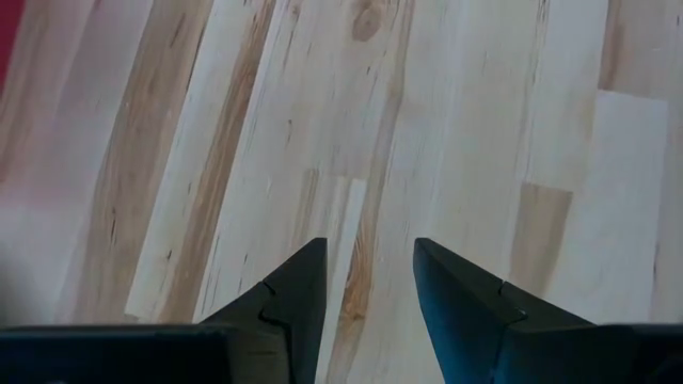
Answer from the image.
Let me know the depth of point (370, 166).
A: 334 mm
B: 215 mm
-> B
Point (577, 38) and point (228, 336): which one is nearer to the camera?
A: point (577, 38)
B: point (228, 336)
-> B
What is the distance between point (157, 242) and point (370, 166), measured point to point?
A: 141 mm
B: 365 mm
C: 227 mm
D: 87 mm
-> A
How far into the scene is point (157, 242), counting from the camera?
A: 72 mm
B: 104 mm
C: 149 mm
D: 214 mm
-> D
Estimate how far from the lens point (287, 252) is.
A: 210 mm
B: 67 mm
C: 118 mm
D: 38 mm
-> A
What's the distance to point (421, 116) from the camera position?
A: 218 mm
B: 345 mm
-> A
